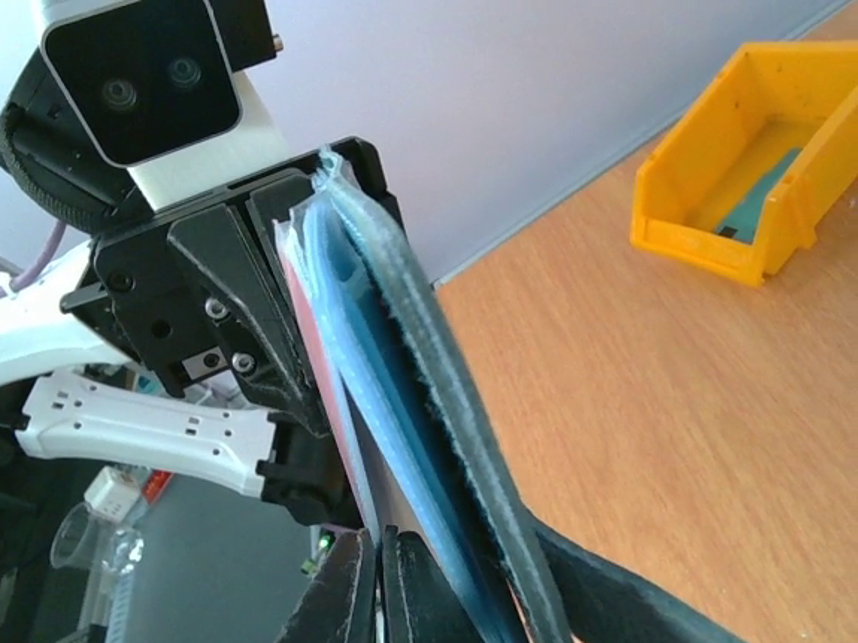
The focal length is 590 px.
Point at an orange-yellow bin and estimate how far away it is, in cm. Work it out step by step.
Location: (779, 97)
Opposite edges: (696, 104), (828, 208)
Span in pixels = √((828 - 696)² + (208 - 104)²) = 168 px
True span ≈ 13.1 cm
Distance from the camera = focal length × true span / span in pixels = 590 × 13.1 / 168 = 46.0 cm
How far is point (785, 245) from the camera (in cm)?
42.9
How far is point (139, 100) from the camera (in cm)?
15.6
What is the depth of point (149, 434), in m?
0.465
